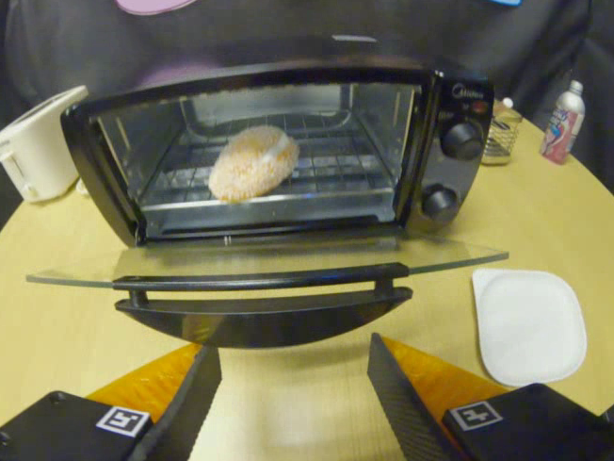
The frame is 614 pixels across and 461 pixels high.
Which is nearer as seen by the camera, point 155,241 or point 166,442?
point 166,442

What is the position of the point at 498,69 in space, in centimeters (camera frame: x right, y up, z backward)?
(48.9, 46.2, -56.3)

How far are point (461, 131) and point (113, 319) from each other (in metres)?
0.34

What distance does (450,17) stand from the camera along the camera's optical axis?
1.536 ft

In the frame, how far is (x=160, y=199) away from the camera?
0.861 ft

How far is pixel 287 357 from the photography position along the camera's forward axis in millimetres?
215

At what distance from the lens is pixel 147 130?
0.25 metres

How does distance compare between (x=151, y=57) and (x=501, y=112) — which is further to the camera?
(x=151, y=57)

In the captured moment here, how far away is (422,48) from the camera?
1.775 ft

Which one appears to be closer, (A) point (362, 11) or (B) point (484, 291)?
(B) point (484, 291)

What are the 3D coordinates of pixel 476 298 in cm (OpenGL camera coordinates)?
(15.6, -7.2, -24.6)

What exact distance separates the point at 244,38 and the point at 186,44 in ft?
0.43

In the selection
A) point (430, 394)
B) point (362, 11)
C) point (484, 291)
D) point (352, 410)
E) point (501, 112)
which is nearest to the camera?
point (430, 394)

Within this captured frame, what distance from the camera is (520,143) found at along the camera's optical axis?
50.4 cm

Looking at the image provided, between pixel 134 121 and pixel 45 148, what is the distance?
0.28m

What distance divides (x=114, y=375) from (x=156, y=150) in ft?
0.80

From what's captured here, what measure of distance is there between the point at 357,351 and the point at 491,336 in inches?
4.74

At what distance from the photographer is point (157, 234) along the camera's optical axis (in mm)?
265

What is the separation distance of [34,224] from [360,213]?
0.45 meters

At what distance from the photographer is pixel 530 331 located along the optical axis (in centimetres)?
21.6

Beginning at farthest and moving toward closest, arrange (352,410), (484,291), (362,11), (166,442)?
(362,11) → (484,291) → (352,410) → (166,442)

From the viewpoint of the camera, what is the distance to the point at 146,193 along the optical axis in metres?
0.26

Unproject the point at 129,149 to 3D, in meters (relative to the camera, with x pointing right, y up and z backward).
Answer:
(-0.150, 0.078, -0.221)
